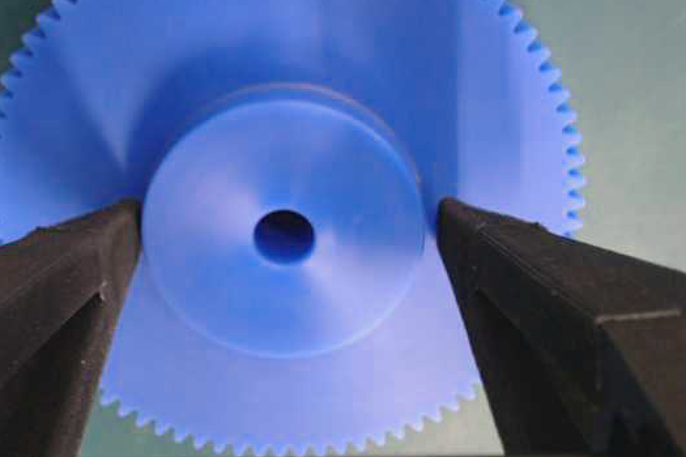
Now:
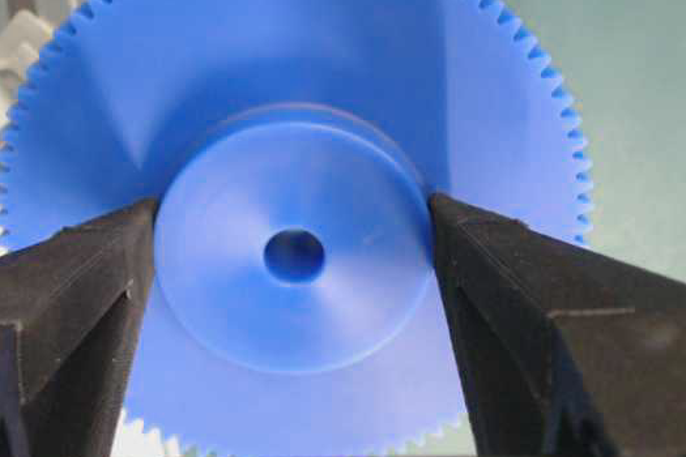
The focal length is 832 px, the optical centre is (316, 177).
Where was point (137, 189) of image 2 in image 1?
moved
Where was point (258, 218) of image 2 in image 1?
moved
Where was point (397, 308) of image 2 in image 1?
moved
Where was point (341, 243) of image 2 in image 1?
moved
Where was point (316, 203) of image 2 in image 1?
moved
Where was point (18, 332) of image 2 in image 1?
on the gripper
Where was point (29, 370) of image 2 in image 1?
on the gripper
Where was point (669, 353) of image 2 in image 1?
on the gripper
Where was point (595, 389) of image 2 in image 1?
on the gripper
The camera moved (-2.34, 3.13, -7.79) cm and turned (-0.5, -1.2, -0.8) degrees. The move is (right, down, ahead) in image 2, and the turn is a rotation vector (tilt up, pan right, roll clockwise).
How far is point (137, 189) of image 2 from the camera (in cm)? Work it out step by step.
Match in image 1: it moved, so can't triangulate
Estimated depth ≈ 16.3 cm
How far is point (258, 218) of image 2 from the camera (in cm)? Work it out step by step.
Match in image 1: it moved, so can't triangulate
Estimated depth ≈ 15.0 cm
